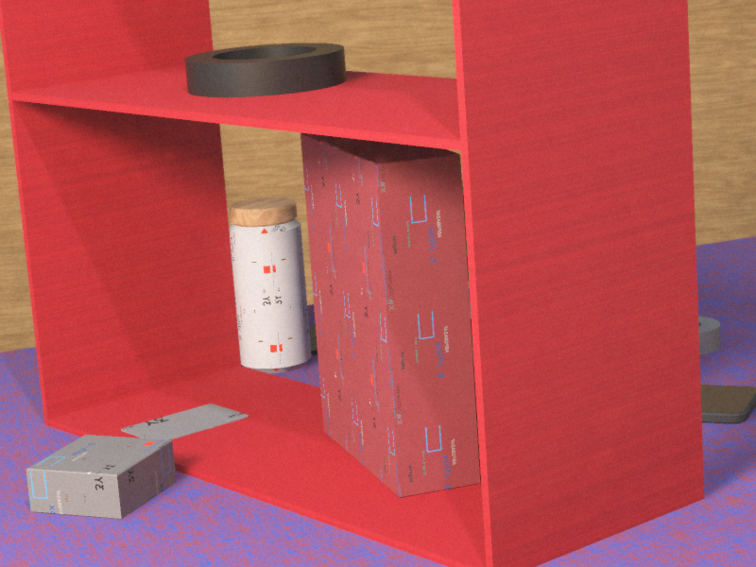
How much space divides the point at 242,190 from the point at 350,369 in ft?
10.705

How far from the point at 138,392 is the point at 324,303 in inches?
10.08

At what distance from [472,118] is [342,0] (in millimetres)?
3466

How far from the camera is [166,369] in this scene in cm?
162.0

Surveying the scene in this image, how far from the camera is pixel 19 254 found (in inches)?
182.36

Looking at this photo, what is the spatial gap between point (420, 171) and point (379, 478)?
223 mm

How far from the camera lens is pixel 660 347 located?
1.236 m

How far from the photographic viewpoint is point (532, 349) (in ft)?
3.812

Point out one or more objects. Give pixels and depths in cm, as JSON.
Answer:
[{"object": "jar", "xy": [269, 284], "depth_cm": 163.7}]

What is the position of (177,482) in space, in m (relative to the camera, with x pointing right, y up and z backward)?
(-0.143, -0.142, -1.393)

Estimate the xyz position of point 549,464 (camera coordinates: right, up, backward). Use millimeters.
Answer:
(104, -110, -1184)

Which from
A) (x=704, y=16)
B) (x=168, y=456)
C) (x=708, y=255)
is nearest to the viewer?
(x=168, y=456)

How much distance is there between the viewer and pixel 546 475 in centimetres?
118.4

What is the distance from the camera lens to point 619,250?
47.24 inches

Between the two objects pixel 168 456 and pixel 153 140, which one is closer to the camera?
pixel 168 456

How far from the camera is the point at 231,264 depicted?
1649mm

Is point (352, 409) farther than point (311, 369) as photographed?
No

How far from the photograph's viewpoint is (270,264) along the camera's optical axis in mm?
1633
